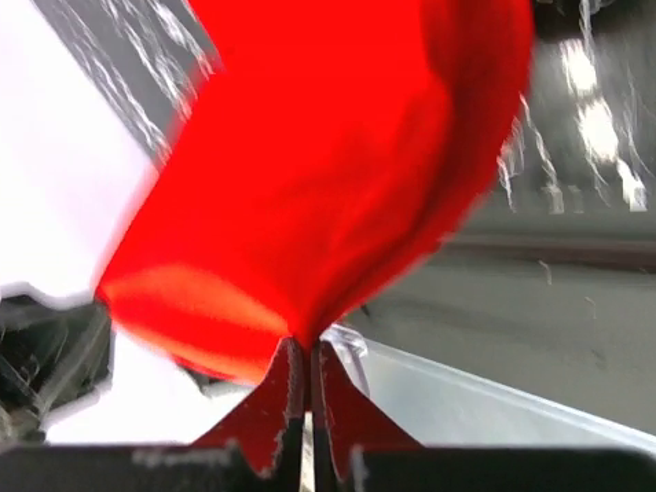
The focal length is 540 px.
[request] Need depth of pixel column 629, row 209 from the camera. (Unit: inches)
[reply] 8.7 in
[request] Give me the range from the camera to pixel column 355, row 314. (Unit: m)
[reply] 0.514 m
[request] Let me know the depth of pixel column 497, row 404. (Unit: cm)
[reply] 41.8 cm
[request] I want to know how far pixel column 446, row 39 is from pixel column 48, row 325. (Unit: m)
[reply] 0.292 m
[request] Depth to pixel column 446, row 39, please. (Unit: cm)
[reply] 19.8 cm
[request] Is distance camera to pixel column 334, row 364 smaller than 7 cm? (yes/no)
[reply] no
